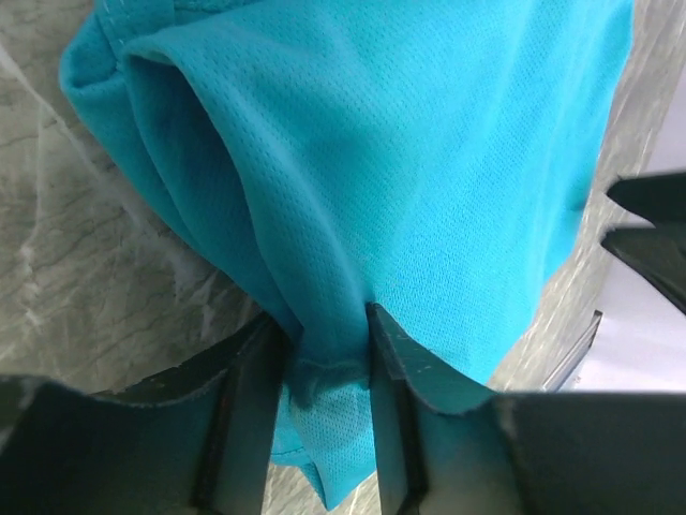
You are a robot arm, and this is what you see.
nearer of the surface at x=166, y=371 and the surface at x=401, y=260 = surface at x=166, y=371
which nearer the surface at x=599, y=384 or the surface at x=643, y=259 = surface at x=643, y=259
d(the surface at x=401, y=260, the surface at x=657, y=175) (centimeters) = 19.8
